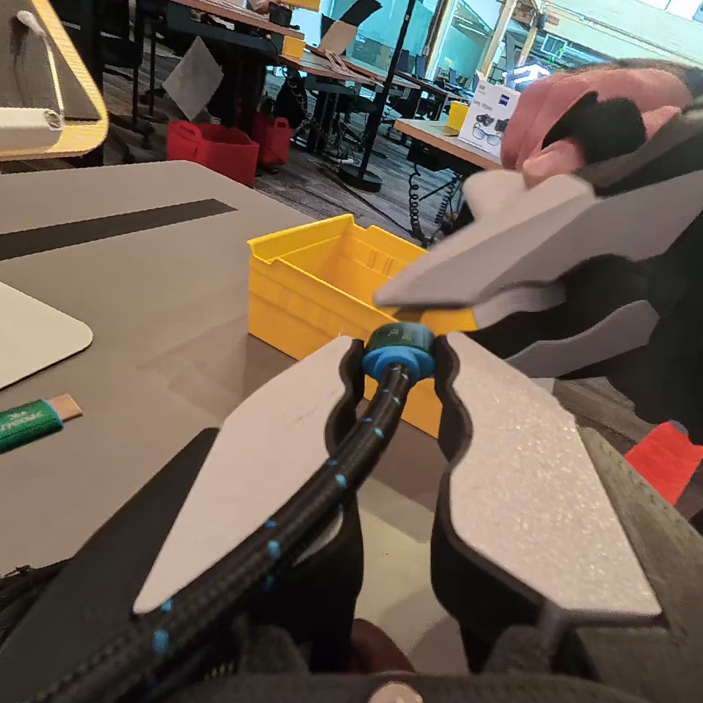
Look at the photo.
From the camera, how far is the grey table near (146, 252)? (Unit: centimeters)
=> Approximately 62.4 cm.
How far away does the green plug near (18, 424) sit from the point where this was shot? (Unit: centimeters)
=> Around 15.9 cm.
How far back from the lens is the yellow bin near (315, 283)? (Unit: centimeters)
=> Its depth is about 45.8 cm.
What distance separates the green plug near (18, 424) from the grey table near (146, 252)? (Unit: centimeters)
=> Around 50.5 cm, point to point.
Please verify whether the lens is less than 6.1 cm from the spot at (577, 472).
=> nope
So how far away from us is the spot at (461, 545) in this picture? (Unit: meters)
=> Around 0.067 m.
